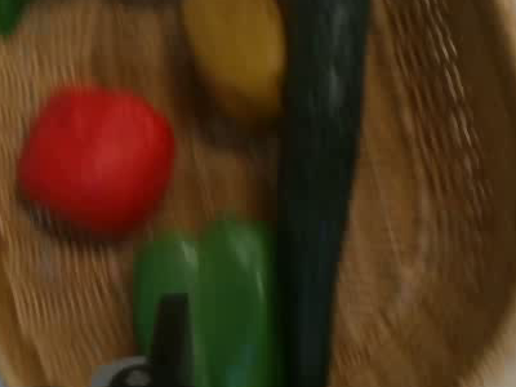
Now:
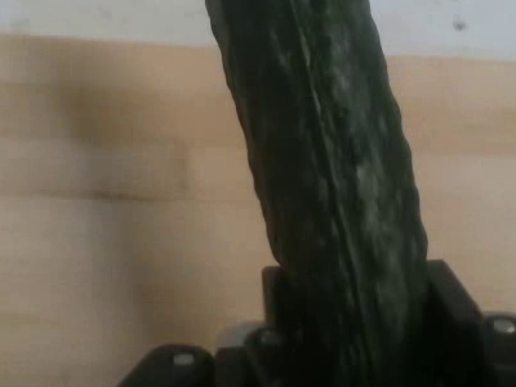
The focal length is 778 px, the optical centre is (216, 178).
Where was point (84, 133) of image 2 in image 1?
out of view
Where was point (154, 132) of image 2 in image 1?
out of view
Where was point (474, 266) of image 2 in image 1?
out of view
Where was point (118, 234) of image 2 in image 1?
out of view
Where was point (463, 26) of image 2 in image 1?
out of view
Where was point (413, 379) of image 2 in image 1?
out of view
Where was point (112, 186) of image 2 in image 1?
out of view
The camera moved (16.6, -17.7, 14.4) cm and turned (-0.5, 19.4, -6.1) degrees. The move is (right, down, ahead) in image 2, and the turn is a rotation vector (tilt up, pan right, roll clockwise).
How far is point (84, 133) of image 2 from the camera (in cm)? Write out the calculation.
Match in image 1: out of view, so can't triangulate
Depth by eye ≈ 30.2 cm
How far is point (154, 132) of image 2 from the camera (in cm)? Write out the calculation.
Match in image 1: out of view, so can't triangulate
Depth by eye ≈ 30.5 cm
